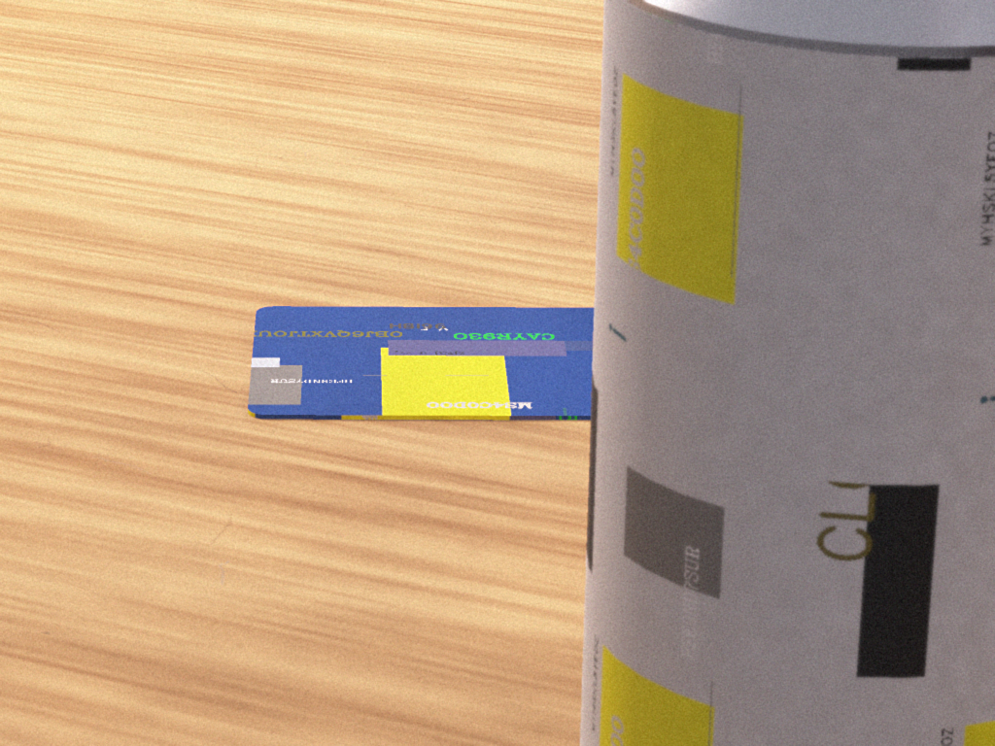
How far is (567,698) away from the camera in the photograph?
0.445 m

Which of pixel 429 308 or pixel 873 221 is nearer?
pixel 873 221

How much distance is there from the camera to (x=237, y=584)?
478 millimetres

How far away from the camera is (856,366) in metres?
0.287

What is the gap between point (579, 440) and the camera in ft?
1.752

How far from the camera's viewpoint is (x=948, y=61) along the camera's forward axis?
27.7 cm

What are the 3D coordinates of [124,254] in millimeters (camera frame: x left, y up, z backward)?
(72, 23, -618)

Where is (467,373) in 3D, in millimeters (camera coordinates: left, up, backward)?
(5, 0, -560)

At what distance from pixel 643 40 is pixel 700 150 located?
0.039 ft

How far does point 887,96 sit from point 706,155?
0.060 feet

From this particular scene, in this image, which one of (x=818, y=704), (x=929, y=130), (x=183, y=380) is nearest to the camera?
(x=929, y=130)

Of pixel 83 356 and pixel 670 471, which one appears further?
pixel 83 356

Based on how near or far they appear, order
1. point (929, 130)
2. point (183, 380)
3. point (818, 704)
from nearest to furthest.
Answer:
point (929, 130)
point (818, 704)
point (183, 380)

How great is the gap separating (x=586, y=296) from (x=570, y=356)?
1.34 inches

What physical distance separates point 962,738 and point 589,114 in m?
0.423

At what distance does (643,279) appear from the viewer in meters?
0.298

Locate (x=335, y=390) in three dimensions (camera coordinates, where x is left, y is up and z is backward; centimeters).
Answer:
(2.8, -0.3, -55.1)

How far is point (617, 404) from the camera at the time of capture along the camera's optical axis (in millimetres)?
306

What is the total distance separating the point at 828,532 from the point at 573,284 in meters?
0.316

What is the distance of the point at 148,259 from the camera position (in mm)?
615

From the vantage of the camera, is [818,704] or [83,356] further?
[83,356]

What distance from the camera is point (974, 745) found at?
0.303m

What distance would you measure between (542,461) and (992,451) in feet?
0.775
